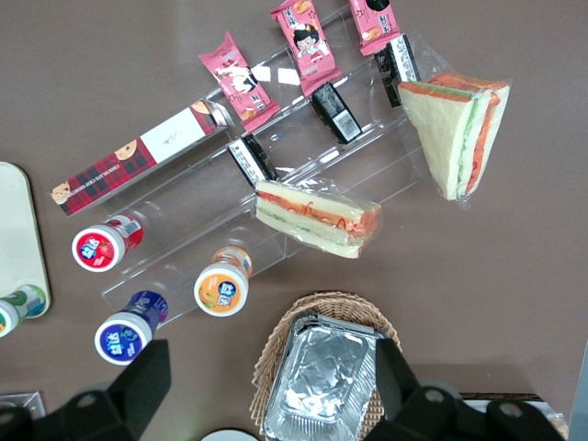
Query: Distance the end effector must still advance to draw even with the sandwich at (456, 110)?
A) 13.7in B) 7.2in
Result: B) 7.2in
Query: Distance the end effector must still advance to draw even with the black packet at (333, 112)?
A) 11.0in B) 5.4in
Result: A) 11.0in
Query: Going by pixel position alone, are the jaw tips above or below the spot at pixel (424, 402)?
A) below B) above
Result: B) above
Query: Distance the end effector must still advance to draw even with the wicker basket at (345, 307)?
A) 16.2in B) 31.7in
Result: A) 16.2in
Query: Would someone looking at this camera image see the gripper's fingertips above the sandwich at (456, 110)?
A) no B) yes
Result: A) no
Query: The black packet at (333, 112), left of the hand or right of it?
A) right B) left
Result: A) right
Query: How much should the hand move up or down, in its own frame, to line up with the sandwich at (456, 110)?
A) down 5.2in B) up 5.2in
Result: B) up 5.2in
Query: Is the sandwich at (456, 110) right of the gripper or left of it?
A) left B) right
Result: B) right
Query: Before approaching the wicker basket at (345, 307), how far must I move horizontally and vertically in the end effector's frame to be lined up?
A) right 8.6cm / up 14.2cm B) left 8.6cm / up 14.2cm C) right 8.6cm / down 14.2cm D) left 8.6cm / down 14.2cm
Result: C) right 8.6cm / down 14.2cm
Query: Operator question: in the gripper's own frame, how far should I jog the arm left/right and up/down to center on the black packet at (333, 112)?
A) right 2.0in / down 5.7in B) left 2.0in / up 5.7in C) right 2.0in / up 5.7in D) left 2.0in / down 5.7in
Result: C) right 2.0in / up 5.7in
